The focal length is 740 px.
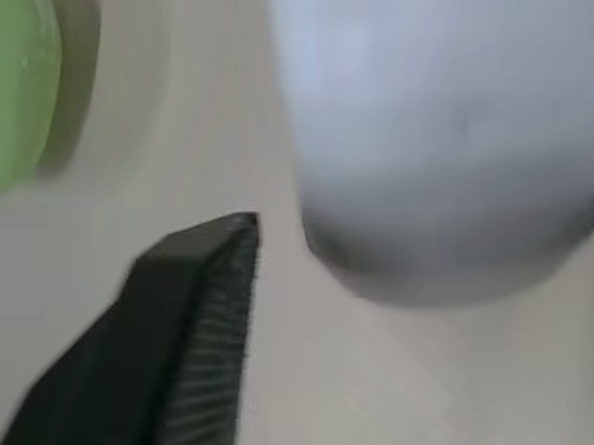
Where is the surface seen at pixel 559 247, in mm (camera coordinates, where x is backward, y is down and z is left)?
(-90, 3, -33)

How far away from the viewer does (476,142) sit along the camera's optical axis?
84 millimetres

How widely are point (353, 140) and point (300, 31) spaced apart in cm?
1.5

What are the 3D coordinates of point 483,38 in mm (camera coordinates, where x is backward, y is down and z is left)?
(-83, -21, -22)

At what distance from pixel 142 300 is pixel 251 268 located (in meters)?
0.03

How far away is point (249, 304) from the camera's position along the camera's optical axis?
0.347 ft

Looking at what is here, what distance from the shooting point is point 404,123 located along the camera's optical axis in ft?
0.27

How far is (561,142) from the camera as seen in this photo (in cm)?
8.7

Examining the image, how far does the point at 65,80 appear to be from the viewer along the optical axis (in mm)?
176

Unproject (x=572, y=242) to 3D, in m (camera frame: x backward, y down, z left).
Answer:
(-0.092, 0.003, -0.035)

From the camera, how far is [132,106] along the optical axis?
6.62 inches

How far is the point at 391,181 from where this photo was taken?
8.4 cm

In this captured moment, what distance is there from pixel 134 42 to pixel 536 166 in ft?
0.36

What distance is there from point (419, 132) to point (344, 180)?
0.034 ft

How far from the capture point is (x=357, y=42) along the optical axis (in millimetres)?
81

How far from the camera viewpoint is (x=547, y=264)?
93 millimetres
